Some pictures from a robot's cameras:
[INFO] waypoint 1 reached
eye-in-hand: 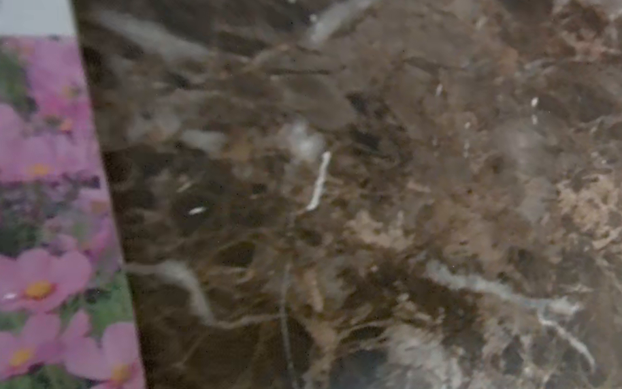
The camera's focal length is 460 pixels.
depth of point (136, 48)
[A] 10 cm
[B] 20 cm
[A]
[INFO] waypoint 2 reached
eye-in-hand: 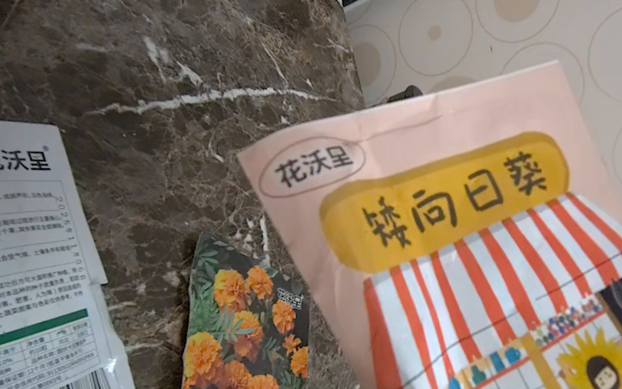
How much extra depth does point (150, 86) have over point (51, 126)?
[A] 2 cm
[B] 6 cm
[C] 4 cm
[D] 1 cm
[B]
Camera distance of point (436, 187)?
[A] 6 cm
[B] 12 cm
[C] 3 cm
[B]
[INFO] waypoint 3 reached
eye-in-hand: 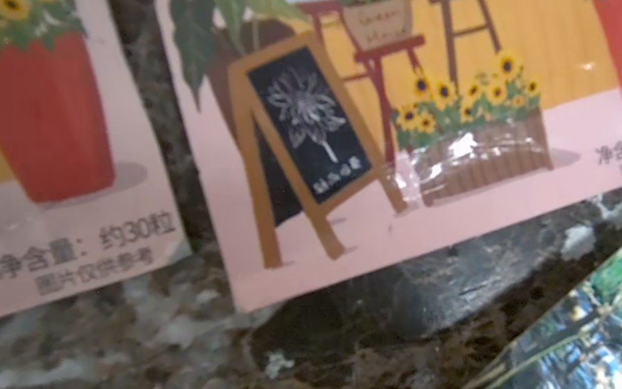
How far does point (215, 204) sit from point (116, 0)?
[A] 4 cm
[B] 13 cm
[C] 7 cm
[A]
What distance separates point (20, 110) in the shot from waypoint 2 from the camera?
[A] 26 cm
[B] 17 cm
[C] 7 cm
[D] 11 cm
[A]
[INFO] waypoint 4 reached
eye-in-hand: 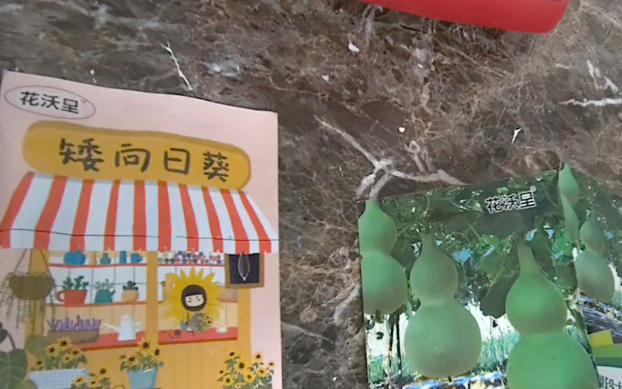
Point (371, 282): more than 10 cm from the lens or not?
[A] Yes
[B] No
[A]
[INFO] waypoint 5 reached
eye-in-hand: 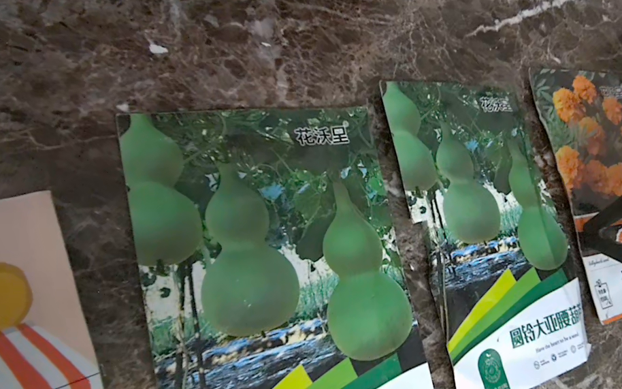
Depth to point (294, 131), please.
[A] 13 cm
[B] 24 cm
[B]
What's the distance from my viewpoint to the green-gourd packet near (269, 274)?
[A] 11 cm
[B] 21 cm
[B]
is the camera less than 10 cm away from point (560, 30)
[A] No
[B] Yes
[A]
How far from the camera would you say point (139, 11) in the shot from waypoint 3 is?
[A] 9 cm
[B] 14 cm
[A]
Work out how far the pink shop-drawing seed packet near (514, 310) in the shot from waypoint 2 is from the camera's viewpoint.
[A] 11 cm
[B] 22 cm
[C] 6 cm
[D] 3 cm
[A]
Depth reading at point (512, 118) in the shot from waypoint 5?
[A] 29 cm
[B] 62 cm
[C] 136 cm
[A]
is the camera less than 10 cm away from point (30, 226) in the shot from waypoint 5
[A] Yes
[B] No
[B]
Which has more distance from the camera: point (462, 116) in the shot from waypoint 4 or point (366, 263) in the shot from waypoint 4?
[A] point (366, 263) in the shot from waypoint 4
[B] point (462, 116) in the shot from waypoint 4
[B]
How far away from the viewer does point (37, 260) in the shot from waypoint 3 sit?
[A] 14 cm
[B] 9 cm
[B]
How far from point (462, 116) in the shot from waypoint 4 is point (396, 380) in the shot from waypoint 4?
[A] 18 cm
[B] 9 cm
[A]
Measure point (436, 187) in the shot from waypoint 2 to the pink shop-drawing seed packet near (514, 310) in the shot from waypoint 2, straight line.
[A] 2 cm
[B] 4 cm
[B]
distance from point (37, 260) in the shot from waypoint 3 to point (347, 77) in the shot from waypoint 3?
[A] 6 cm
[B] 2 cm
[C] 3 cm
[A]
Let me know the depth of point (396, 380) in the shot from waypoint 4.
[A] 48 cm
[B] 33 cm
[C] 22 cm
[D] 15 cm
[C]
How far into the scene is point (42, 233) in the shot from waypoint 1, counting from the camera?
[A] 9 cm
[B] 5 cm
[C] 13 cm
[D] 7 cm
[A]
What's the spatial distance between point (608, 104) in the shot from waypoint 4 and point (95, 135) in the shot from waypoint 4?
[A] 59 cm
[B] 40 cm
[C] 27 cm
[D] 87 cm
[B]
